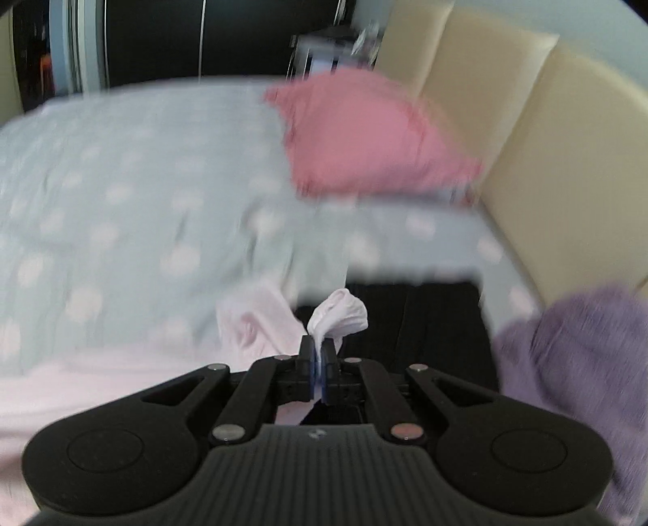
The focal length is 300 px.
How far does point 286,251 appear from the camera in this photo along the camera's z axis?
1.711 ft

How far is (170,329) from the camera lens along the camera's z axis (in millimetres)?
388

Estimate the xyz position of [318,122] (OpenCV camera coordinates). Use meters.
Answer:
(-0.003, -0.374, 0.691)

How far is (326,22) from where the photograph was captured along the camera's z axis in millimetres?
1546

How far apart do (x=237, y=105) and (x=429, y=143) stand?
668 mm

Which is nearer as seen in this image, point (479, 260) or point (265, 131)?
point (479, 260)

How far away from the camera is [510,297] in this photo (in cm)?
56.6

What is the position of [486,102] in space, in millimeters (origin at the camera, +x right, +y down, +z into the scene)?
(452, -462, 636)

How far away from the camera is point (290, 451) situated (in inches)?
2.01

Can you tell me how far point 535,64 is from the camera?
1.445ft

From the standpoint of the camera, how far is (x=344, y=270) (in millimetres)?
518

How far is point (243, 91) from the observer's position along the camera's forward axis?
999 millimetres

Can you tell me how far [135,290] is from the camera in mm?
412

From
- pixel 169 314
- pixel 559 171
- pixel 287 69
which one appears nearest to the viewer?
pixel 169 314

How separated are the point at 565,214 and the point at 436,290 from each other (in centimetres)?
47.6

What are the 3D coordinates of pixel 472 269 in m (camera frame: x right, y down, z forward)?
(0.326, -0.007, 0.590)

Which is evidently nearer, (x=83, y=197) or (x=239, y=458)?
(x=239, y=458)

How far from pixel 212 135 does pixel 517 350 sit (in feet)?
2.816

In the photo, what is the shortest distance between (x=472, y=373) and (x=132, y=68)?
2469mm

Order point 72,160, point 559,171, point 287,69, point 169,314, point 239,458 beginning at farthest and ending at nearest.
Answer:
1. point 287,69
2. point 72,160
3. point 559,171
4. point 169,314
5. point 239,458

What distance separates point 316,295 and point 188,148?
0.533 m

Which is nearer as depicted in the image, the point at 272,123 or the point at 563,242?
the point at 563,242

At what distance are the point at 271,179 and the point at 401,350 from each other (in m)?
0.516
